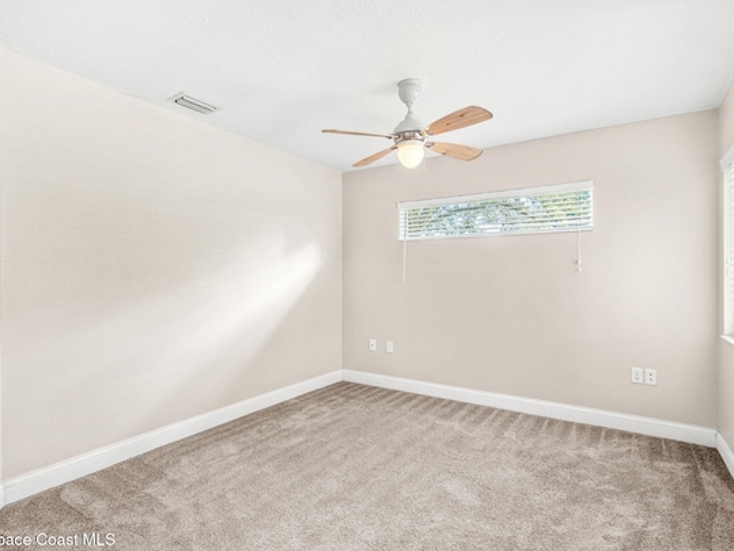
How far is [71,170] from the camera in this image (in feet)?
8.51

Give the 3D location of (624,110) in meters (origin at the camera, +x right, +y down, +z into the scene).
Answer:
(1.90, -1.21, 3.11)

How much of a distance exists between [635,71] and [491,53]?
0.95 m

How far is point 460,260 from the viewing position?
418 centimetres

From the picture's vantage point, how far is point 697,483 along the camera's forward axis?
2.51m

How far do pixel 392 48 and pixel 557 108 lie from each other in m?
1.49

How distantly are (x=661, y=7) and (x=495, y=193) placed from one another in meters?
2.07

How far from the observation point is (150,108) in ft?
9.89

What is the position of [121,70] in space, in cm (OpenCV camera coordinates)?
(-147, -123, 252)

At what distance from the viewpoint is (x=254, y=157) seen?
152 inches

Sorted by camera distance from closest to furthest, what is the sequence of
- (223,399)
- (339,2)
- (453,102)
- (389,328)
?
1. (339,2)
2. (453,102)
3. (223,399)
4. (389,328)

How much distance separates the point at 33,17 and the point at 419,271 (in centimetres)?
345

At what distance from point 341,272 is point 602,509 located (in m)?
3.41

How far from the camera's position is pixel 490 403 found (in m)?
3.98

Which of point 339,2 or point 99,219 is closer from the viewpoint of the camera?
point 339,2

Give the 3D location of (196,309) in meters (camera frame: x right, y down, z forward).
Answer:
(-1.35, 0.27, 3.32)

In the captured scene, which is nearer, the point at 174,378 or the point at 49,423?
the point at 49,423

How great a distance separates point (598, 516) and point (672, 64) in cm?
255

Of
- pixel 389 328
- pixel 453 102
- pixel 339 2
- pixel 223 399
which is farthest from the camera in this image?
pixel 389 328

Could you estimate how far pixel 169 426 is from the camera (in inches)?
123

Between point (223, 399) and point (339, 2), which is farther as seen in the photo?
point (223, 399)

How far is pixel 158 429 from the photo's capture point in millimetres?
3065

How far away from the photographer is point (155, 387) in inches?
120
